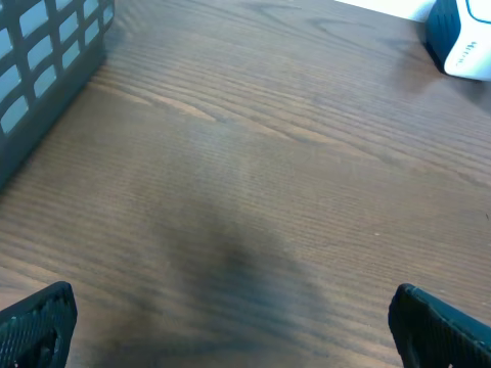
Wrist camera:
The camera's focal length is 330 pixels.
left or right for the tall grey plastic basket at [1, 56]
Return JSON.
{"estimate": "left"}
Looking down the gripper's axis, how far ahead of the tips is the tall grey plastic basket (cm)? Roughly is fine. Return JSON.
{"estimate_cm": 11}
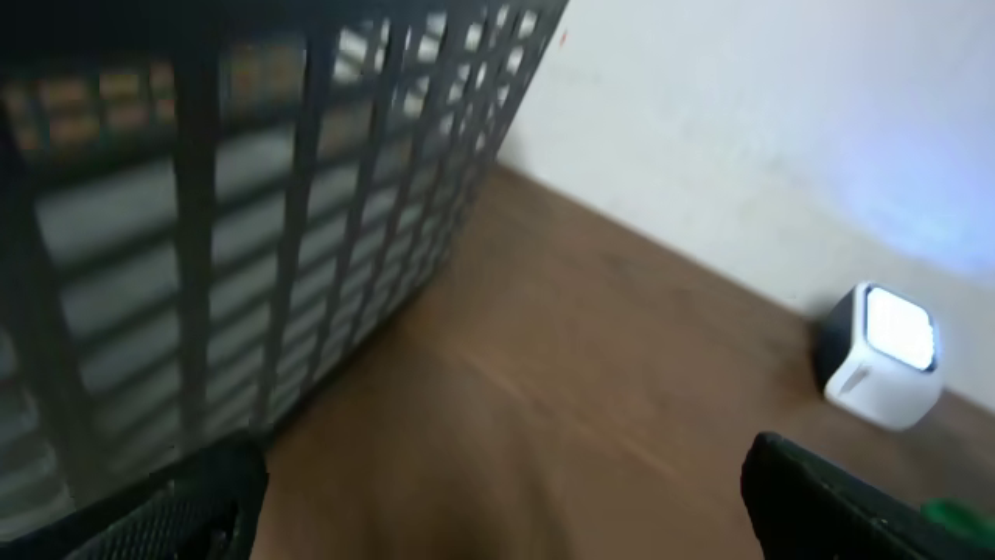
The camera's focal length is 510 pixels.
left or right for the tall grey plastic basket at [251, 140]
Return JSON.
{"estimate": "left"}
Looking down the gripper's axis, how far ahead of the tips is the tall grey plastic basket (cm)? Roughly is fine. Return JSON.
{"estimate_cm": 5}
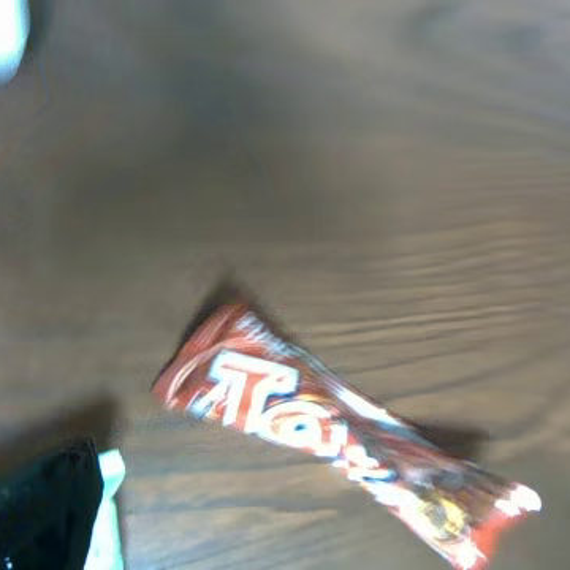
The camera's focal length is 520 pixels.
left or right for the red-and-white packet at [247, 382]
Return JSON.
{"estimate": "left"}
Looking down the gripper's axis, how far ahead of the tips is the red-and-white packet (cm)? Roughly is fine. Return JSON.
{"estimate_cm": 10}
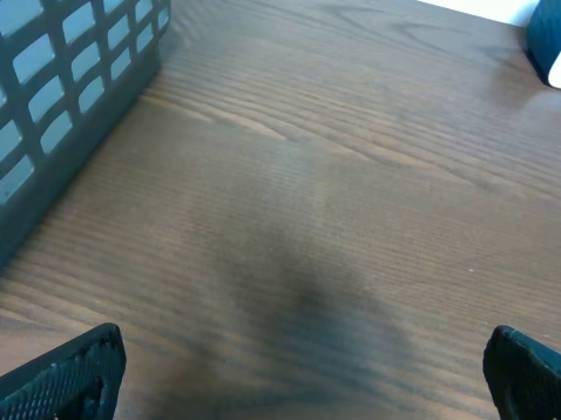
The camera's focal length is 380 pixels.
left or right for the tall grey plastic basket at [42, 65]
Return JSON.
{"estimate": "left"}
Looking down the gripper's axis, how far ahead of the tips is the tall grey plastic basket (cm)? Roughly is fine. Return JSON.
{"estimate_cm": 11}
